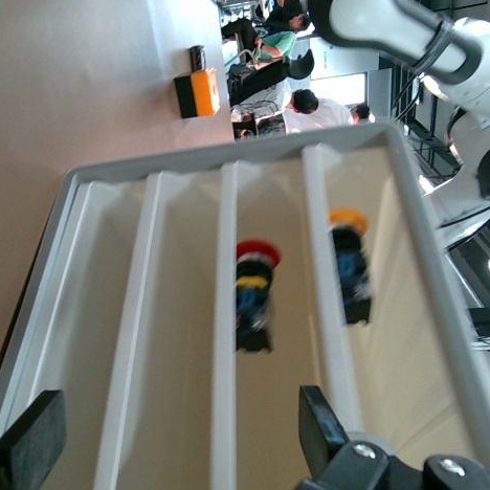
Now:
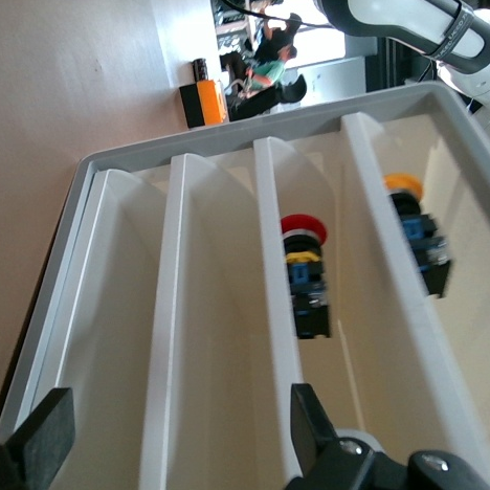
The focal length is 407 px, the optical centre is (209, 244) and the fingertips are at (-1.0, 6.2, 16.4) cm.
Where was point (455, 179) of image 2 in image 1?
[398, 216]
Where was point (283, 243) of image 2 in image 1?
[235, 268]
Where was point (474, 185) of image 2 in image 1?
[409, 227]
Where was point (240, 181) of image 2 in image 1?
[212, 196]
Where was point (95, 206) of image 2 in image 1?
[78, 216]
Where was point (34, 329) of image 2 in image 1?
[16, 335]
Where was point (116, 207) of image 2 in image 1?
[98, 216]
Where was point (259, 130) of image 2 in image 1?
[228, 154]
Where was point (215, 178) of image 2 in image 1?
[188, 194]
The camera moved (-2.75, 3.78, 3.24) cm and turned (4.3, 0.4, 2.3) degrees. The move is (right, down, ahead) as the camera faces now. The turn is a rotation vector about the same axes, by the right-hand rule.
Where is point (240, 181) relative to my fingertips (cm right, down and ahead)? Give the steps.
Match in image 1: (212, 196)
Lens distortion: small
Without the rotation = (212, 196) rotated by (-4.3, -0.4, -2.3) degrees = (208, 227)
Shift in y = 227 − 181 = 46 px
Pixels from centre = 227 − 244 = -17 px
Depth = (focal length × move down − pixels from centre × move ahead) / shift = (407 × 3.78 − (-17) × 3.24) / 46 = (1538.46 − (-55.08)) / 46 = 1593.54 / 46 = 34.6 cm
Right of the camera = (x − centre x) × depth / focal length = (240 − 209) × 34.6 / 407 = 2.6 cm
Down from the camera = (y − centre y) × depth / focal length = (181 − 244) × 34.6 / 407 = -5.4 cm
Offset = (right, down, depth) − fingertips = (2.6, -5.4, 34.6) − (-1.0, 6.2, 16.4) = (3.6, -11.6, 18.2) cm
Would the fingertips close on that exact spot? no
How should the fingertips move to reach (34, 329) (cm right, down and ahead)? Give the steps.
Match in image 1: (16, 335)
Lens distortion: small
Without the rotation = (16, 335) rotated by (-4.3, -0.4, -2.3) degrees = (13, 376)
Shift in y = 376 − 329 = 47 px
Pixels from centre = 376 − 244 = 132 px
Depth = (focal length × move down − pixels from centre × move ahead) / shift = (407 × 3.78 − 132 × 3.24) / 47 = (1538.46 − 427.68) / 47 = 1110.78 / 47 = 23.6 cm
Right of the camera ≈ -10.3 cm
Down from the camera ≈ 5.0 cm
Offset = (right, down, depth) − fingertips = (-10.3, 5.0, 23.6) − (-1.0, 6.2, 16.4) = (-9.3, -1.2, 7.2) cm
Would the fingertips close on that exact spot? no
